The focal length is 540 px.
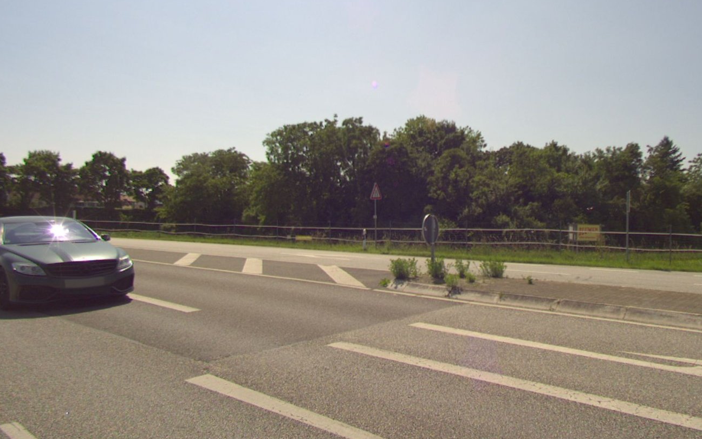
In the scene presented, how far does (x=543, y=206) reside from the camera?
60402 mm

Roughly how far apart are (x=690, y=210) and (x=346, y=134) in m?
44.8

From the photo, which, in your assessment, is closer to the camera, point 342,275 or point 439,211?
point 342,275

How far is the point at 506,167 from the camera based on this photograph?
6560 cm

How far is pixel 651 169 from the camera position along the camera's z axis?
6289cm

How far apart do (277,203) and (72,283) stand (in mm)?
56053

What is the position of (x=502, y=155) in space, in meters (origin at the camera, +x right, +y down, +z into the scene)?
(18.82, -7.72, 65.50)

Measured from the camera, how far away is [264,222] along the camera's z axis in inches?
3036

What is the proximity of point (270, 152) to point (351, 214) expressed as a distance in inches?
576

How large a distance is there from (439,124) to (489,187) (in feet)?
58.7

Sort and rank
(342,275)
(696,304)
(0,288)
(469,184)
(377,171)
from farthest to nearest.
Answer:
(377,171) > (469,184) > (342,275) > (0,288) > (696,304)

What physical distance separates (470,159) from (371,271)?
169 ft

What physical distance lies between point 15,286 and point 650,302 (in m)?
10.2

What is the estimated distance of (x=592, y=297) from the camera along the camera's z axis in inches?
315

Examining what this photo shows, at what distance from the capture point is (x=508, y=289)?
9.21 meters

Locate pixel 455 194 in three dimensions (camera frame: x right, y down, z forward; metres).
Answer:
(10.78, -2.50, 54.75)

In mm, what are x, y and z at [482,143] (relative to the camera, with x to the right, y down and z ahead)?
(17888, -9962, 71867)

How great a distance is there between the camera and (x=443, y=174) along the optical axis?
56.9 meters

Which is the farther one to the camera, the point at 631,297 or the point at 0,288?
the point at 0,288

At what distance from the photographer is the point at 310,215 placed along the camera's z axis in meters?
66.7

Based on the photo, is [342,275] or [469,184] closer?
[342,275]

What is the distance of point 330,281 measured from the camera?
11.6 m

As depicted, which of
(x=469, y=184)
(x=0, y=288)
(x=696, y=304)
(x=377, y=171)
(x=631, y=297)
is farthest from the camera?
(x=377, y=171)
